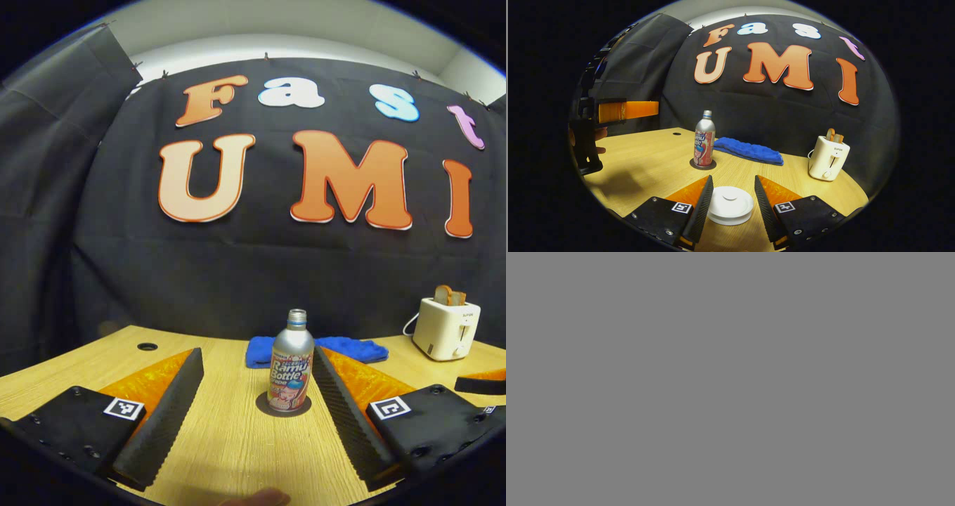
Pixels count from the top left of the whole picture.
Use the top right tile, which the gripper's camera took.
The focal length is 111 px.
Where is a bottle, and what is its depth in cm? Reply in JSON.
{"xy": [703, 141], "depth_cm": 32.9}
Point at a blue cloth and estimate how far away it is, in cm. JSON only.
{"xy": [749, 151], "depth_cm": 50.9}
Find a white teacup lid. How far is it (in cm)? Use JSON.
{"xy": [730, 205], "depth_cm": 13.2}
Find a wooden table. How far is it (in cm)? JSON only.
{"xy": [647, 164], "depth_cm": 27.4}
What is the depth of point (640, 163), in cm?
26.4
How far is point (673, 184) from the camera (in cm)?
23.1
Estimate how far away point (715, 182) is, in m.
0.281
